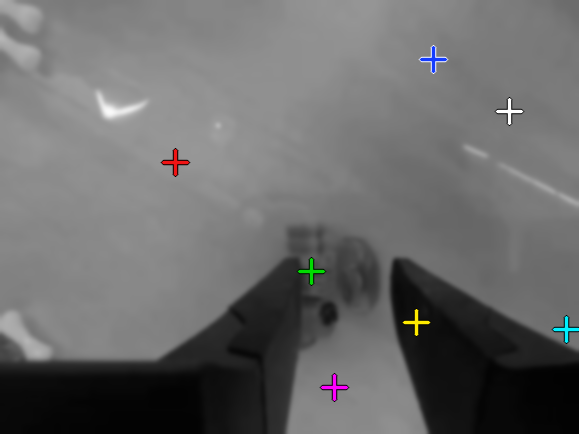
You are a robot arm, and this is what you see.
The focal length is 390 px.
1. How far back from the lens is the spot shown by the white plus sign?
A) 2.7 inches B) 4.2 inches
B) 4.2 inches
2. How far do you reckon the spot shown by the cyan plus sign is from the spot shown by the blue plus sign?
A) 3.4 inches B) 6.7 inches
A) 3.4 inches
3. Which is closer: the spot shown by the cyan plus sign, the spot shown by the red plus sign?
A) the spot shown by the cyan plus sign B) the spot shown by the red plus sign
A) the spot shown by the cyan plus sign
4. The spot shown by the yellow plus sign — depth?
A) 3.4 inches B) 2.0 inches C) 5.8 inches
A) 3.4 inches
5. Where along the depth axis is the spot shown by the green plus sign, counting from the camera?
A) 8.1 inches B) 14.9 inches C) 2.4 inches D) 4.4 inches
D) 4.4 inches
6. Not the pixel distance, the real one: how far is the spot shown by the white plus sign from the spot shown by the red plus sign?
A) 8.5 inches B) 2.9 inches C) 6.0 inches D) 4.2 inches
D) 4.2 inches
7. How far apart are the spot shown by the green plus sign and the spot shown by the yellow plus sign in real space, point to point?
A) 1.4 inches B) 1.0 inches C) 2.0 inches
A) 1.4 inches
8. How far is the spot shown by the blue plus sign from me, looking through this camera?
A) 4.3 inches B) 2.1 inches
A) 4.3 inches
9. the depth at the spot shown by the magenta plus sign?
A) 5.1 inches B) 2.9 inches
A) 5.1 inches
